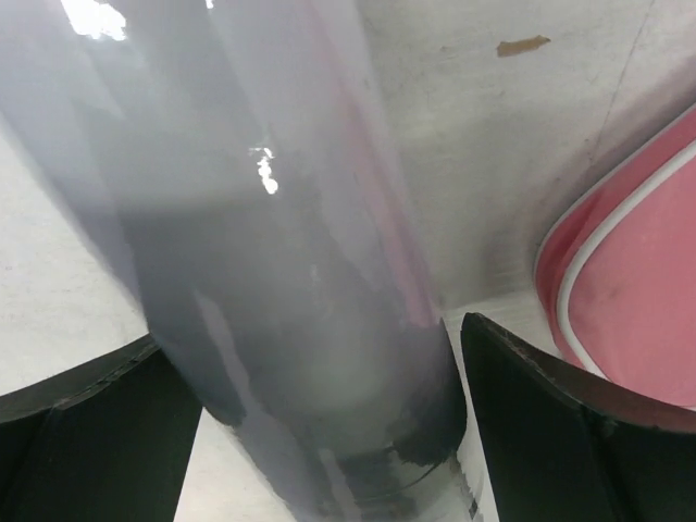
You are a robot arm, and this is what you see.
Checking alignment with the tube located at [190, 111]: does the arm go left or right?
left
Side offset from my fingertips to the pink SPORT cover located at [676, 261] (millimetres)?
95 right
